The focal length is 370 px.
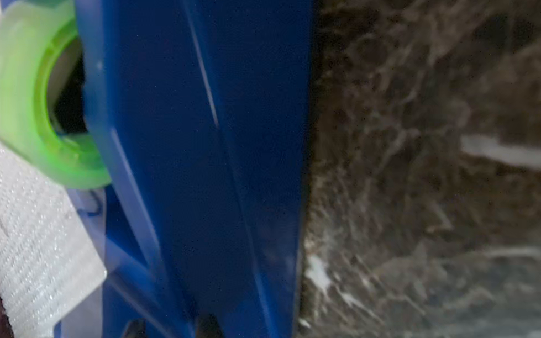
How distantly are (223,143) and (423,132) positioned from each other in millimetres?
49

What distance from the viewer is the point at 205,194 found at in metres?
0.086

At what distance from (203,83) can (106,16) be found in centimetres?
2.4

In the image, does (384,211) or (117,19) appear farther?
(384,211)

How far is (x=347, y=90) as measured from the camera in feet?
0.357

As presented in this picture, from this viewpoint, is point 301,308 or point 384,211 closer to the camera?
point 384,211

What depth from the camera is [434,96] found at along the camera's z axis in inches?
3.89

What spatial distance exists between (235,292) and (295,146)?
4.0cm

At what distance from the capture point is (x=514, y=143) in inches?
3.70

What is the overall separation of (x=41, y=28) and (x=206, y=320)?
2.86 inches

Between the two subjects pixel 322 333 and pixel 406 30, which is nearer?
pixel 406 30

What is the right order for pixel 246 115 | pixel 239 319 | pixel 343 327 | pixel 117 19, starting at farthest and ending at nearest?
pixel 343 327
pixel 239 319
pixel 246 115
pixel 117 19

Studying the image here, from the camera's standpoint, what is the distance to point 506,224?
0.329 ft

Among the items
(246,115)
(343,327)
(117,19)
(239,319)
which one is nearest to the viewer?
(117,19)

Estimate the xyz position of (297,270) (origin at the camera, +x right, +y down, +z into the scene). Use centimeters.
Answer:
(0.6, 2.9, 12.8)

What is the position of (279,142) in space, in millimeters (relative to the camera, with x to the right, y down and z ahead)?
(1, -7, 102)

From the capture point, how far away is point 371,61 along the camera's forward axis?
0.103 meters

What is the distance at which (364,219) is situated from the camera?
4.66 inches

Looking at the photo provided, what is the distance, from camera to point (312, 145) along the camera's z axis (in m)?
0.120

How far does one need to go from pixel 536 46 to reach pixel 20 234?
0.343m

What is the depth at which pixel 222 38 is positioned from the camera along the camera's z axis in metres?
0.076

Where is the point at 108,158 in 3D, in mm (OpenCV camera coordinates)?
(-32, -2, 70)

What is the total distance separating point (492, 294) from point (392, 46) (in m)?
0.059
